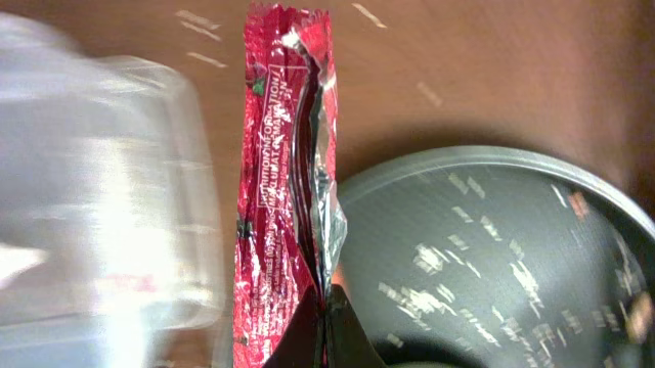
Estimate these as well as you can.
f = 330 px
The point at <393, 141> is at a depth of 23.8 centimetres.
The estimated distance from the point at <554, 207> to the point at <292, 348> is 25.3 centimetres.
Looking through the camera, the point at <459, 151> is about 22.0 centimetres away.
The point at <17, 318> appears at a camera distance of 24.9 centimetres.
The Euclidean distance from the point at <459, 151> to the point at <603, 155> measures 12.2 centimetres.
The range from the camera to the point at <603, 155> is 24.5 centimetres.
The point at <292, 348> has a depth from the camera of 6.1 centimetres.
